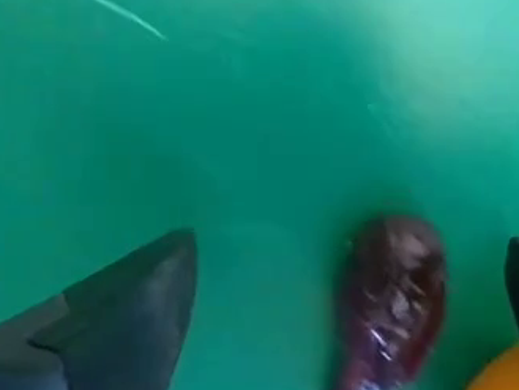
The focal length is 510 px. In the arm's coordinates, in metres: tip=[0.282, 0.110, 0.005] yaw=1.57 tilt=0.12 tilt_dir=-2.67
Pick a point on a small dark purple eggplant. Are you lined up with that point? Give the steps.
Small dark purple eggplant: pixel (387, 311)
Going straight down, the gripper lands at: (359, 251)
Gap right in the image ≈ 0.006 m
Gap up in the image ≈ -0.010 m
Image right, in the arm's axes = (cos(yaw), sin(yaw)) = (cos(1.57), sin(1.57)) = (0.001, 1.000)
Image up, in the arm's axes = (-sin(yaw), cos(yaw)) = (-1.000, 0.001)
Move = gap right × image right + gap up × image up = 0.006 × (0.001, 1.000) + (-0.010) × (-1.000, 0.001) = (0.010, 0.006) m
Target = tip + move = (0.282, 0.110) + (0.010, 0.006) = (0.292, 0.116) m
Length of the move = √(0.010² + 0.006²) = 0.012 m
Lined up (within 0.02 m)? 0.012 < 0.02, so yes
